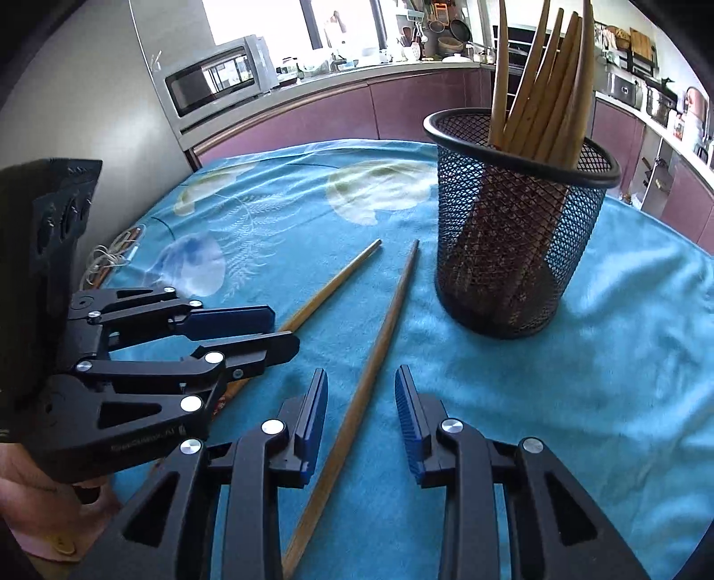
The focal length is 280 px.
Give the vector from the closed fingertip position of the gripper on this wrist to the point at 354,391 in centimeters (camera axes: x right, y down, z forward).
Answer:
(-0.3, 0.4, 0.2)

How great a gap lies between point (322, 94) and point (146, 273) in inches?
32.52

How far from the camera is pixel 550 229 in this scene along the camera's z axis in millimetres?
79

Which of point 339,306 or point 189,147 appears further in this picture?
point 189,147

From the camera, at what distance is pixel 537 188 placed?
0.069m

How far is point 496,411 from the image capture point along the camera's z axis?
110 mm

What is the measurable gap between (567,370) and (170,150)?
2.283ft

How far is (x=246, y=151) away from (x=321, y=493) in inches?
31.52

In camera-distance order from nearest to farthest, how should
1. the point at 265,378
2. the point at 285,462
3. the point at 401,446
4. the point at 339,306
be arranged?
the point at 285,462 < the point at 401,446 < the point at 265,378 < the point at 339,306

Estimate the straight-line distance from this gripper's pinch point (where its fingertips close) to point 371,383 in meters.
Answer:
0.006

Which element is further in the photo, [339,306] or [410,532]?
[339,306]

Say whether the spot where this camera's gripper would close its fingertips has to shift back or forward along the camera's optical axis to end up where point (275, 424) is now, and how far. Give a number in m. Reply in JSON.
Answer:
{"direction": "back", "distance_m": 0.050}

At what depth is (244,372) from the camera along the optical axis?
113 mm

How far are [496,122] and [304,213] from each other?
0.600 feet

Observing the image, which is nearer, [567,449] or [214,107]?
[567,449]

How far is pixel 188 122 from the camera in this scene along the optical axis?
0.592 m

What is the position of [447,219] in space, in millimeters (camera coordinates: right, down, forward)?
(42, -42, 118)

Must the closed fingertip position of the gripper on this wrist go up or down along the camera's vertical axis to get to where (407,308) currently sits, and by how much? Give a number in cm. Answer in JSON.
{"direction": "up", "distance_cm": 3.7}

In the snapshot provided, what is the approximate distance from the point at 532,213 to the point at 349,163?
26.2 cm

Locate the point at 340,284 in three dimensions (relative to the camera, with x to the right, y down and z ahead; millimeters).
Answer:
(-12, -16, 177)

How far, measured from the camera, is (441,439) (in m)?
0.076

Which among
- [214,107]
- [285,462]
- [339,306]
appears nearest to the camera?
[285,462]

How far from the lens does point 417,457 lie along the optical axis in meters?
0.072

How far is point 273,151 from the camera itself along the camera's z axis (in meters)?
0.378

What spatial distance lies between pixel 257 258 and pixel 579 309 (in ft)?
0.789

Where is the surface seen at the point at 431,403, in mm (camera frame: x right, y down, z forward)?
(27, 35, 93)

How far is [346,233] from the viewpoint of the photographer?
8.29 inches
